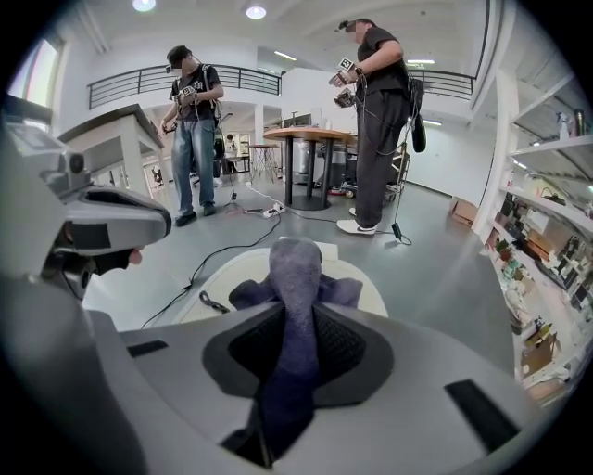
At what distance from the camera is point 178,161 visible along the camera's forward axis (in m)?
1.000

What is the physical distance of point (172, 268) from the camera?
65.4 centimetres

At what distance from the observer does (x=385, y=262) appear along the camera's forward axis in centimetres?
77.5

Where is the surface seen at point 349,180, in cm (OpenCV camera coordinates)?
(79.7, -80.6, 198.4)

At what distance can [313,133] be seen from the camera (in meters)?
0.976

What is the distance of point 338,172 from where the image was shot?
1.823m

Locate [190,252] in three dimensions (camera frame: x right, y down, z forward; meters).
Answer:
(-0.709, 0.129, 0.790)

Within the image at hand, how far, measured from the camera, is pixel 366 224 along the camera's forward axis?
977mm

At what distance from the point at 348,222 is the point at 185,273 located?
1176 millimetres

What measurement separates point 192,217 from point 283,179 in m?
1.953

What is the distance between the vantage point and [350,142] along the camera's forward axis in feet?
4.073

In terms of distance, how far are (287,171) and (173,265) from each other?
1.303 m

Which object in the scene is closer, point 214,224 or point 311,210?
point 214,224

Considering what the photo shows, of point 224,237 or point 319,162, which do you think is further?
point 319,162

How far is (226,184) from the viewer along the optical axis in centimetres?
275.5

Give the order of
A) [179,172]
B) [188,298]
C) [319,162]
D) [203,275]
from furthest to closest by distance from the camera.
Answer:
1. [319,162]
2. [179,172]
3. [203,275]
4. [188,298]

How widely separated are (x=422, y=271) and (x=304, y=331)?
988 mm

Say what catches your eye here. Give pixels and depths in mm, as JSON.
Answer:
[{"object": "purple cloth", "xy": [295, 270], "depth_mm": 106}]
